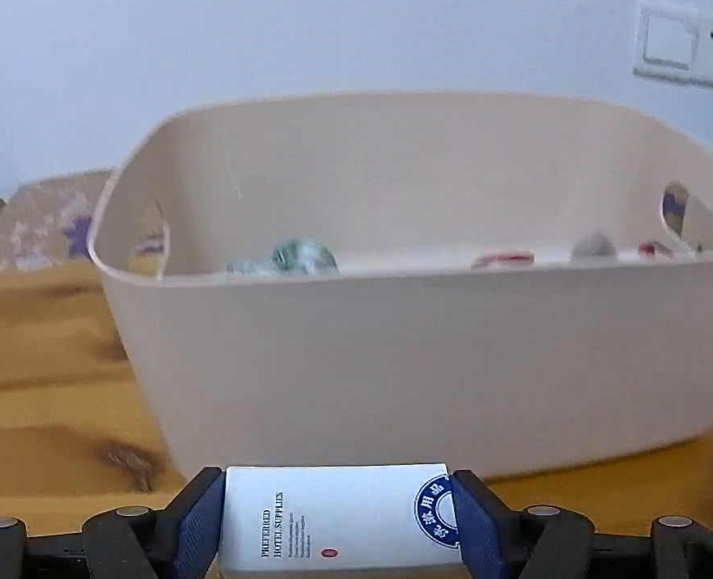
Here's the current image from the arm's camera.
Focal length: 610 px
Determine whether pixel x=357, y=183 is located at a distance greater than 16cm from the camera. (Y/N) Y
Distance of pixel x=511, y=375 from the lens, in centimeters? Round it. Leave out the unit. 20
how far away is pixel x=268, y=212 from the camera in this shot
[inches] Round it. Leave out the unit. 14
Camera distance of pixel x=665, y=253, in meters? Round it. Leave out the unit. 0.33
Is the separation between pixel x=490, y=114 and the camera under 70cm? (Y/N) Y
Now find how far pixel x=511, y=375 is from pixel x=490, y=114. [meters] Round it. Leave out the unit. 0.21
